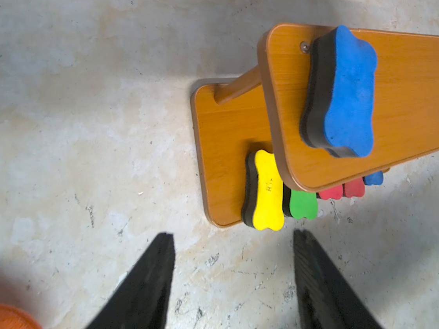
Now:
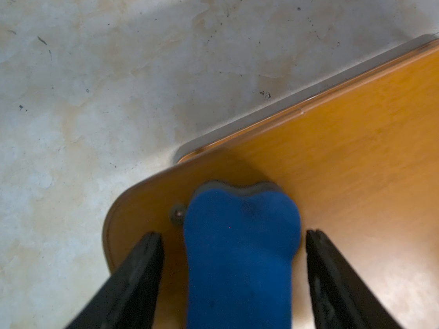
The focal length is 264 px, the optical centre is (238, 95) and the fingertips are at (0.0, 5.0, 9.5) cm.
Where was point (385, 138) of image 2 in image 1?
[389, 61]
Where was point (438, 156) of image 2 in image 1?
[405, 80]
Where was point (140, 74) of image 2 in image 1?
[180, 11]
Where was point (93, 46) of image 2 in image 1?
out of view
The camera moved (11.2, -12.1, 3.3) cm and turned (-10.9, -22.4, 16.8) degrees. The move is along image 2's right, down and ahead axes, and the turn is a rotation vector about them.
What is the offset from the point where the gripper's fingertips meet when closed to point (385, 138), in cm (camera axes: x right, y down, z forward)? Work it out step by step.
In image 1: (389, 61)
Lens distortion: small
Corrected for the turn = (389, 61) rotated by (10.9, 22.4, -16.8) degrees = (561, -104)
Disparity in y = -104 - 138 = -242 px
Pixels from centre = -104 - 95 = -199 px
Depth = (focal length × move down - pixels from centre × move ahead) / disparity = (264 × (-12.1) - (-199) × 3.3) / (-242) = (-3194.4 - (-656.7)) / (-242) = -2537.7 / (-242) = 10.5 cm
Right of the camera = (x - centre x) × depth / focal length = (385 - 238) × 10.5 / 264 = 5.8 cm
Down from the camera = (y - centre y) × depth / focal length = (138 - 95) × 10.5 / 264 = 1.7 cm
From the fingertips = (right, down, depth) - fingertips = (5.8, 1.7, 10.5) - (0.0, 5.0, 9.5) = (5.8, -3.3, 1.0) cm
Would the fingertips close on that exact spot? no
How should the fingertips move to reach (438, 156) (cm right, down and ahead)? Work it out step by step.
In image 1: (405, 80)
Lens distortion: small
Corrected for the turn = (405, 80) rotated by (10.9, 22.4, -16.8) degrees = (600, -87)
Disparity in y = -87 - 156 = -243 px
Pixels from centre = -87 - 95 = -182 px
Depth = (focal length × move down - pixels from centre × move ahead) / disparity = (264 × (-12.1) - (-182) × 3.3) / (-243) = (-3194.4 - (-600.6)) / (-243) = -2593.8 / (-243) = 10.7 cm
Right of the camera ≈ 8.2 cm
Down from the camera ≈ 2.3 cm
From the fingertips = (right, down, depth) - fingertips = (8.2, 2.3, 10.7) - (0.0, 5.0, 9.5) = (8.2, -2.7, 1.2) cm
Would the fingertips close on that exact spot? no
